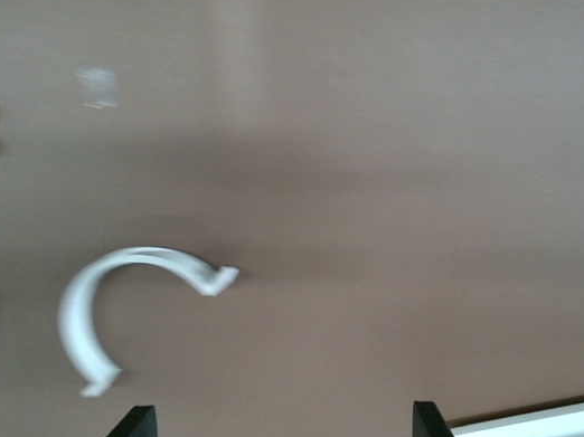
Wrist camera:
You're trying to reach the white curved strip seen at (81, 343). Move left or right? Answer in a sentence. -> In the photo, the white curved strip seen at (81, 343) is found to the left of the gripper.
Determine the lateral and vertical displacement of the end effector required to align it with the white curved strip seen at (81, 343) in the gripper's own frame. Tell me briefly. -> The gripper should go 22.1 cm left and 5.5 cm down.
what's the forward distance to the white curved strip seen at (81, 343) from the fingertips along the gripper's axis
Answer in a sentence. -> To be level with the white curved strip seen at (81, 343), the gripper must still advance 25.7 cm.
